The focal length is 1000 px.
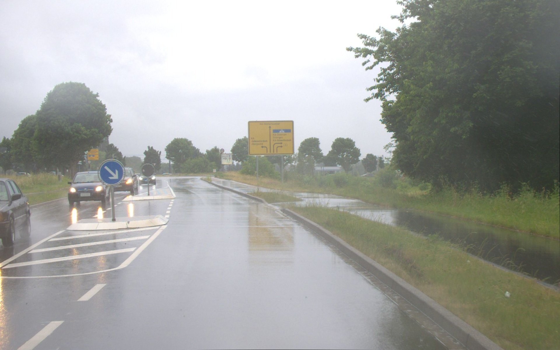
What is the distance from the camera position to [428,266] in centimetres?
1321

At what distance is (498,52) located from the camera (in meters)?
31.8

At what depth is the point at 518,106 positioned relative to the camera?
38.6 metres

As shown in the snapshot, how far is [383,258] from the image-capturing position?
14.6 meters

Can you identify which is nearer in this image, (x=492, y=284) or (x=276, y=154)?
(x=492, y=284)

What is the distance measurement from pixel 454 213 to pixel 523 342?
20.3 meters

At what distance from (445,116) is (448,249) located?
2143 centimetres

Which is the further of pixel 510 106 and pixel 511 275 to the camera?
pixel 510 106

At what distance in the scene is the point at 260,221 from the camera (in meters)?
78.8

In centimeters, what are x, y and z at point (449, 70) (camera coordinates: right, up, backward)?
(591, 346, -3440)

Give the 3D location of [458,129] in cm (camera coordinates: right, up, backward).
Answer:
(640, 148, -3544)

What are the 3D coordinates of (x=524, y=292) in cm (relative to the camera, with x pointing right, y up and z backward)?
(265, -129, -1074)

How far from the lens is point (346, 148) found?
258 feet

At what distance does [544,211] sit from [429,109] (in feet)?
34.0

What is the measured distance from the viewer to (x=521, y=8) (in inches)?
1239

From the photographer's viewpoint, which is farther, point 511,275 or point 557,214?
point 557,214

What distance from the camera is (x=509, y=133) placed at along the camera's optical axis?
40.9 meters

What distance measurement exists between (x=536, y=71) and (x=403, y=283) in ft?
66.4

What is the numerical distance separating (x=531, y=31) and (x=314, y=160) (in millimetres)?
47627

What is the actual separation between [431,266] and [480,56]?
2074 cm

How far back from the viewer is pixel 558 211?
22823 millimetres

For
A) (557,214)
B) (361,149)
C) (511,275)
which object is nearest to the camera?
(511,275)

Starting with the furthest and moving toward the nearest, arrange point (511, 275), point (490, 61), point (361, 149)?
point (361, 149)
point (490, 61)
point (511, 275)
